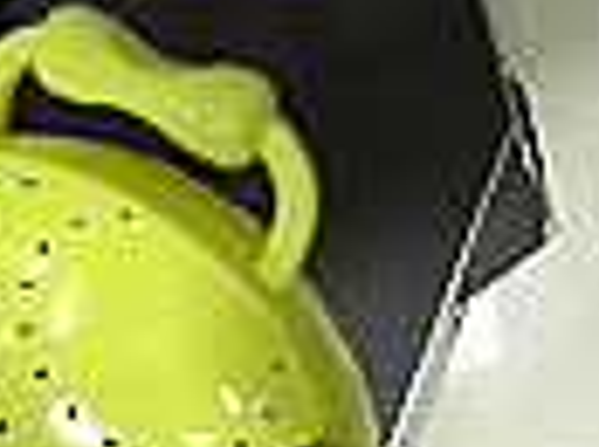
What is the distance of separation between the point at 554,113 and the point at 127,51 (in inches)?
24.30

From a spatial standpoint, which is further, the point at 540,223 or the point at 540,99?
the point at 540,99

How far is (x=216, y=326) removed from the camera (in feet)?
0.506

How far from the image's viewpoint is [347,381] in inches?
5.56

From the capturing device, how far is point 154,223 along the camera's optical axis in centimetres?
13.9

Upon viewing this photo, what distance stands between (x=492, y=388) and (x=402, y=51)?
16.89 inches

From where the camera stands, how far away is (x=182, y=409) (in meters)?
0.158

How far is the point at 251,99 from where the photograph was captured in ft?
0.445

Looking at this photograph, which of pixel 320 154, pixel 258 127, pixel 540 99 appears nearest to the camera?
pixel 258 127

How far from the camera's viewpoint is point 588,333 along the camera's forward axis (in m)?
0.679

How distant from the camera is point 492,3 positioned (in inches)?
26.61

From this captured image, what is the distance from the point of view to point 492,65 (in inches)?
15.88

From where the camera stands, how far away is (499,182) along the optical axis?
1.303ft

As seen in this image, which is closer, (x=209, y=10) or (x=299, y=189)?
(x=299, y=189)

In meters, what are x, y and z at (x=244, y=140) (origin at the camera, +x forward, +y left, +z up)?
(0.136, 0.012, 0.018)

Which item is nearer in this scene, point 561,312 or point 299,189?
point 299,189

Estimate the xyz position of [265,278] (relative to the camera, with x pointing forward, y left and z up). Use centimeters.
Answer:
(13.9, 0.8, -1.2)

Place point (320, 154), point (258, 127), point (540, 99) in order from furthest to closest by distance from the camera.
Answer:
1. point (540, 99)
2. point (320, 154)
3. point (258, 127)

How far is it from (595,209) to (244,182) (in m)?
0.416

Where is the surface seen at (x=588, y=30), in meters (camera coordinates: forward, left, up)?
(0.660, -0.294, 0.199)

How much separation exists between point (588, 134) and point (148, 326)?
2.039ft

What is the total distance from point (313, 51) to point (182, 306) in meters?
0.315

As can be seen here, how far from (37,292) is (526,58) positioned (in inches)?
24.76
